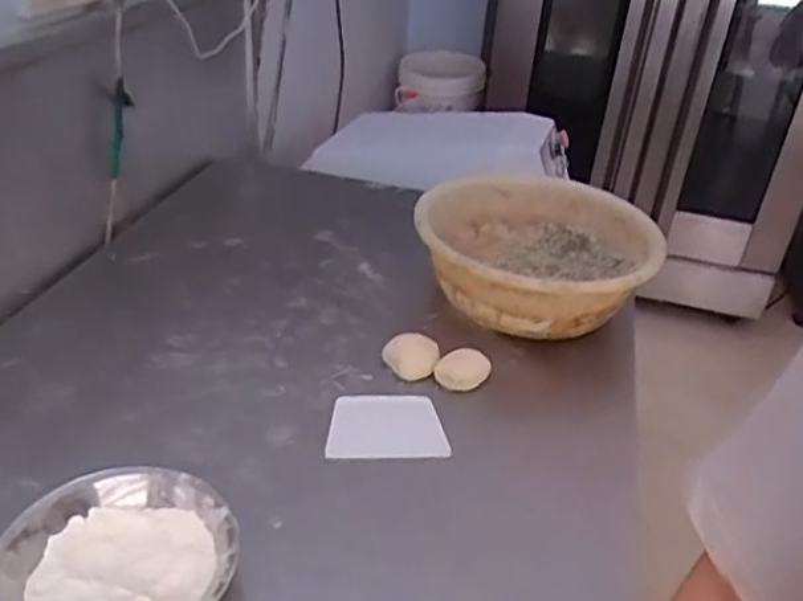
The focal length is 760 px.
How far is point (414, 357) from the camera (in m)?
0.93
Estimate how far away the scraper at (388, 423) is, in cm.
85.4
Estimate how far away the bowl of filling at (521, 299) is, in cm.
107.9
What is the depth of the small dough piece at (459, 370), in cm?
92.8
